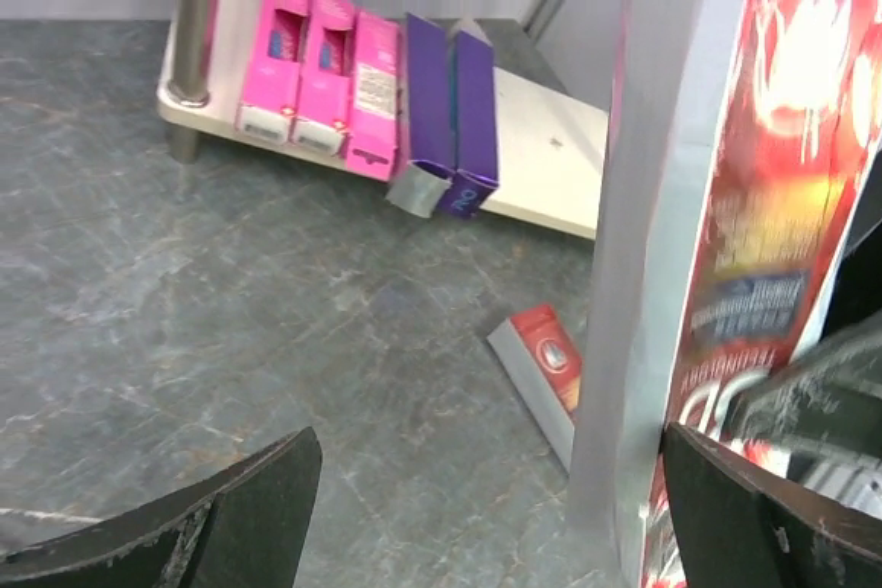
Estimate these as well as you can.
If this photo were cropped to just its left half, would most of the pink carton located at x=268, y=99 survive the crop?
yes
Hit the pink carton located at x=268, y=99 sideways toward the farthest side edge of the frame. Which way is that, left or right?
right
